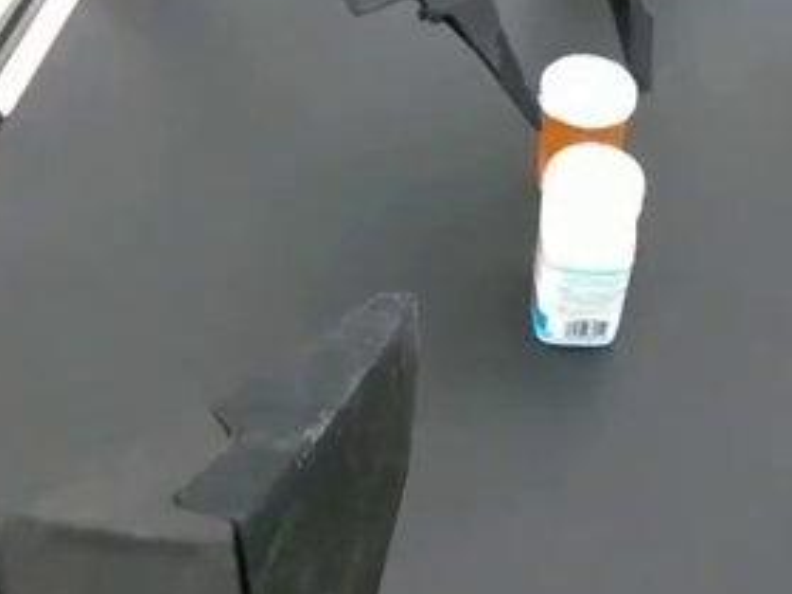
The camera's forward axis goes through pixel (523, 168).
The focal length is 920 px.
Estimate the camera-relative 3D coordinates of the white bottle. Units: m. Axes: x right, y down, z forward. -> (0.027, 0.006, 0.361)
